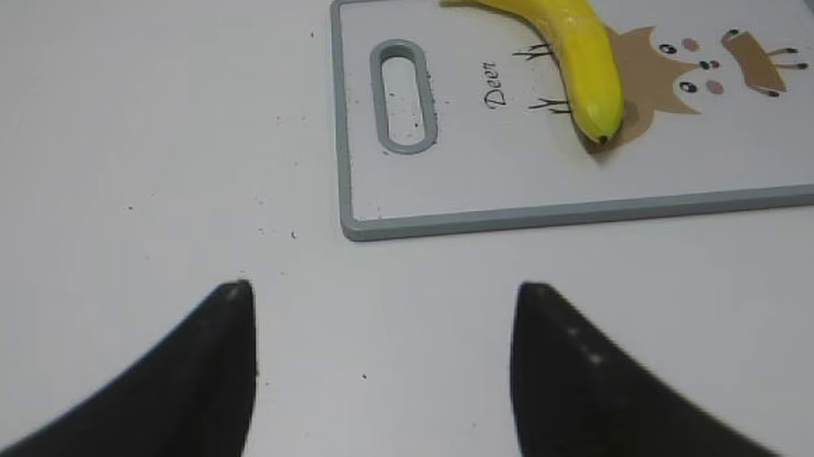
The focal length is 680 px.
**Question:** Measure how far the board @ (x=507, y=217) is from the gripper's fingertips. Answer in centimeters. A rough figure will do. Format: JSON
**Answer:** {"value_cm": 29}

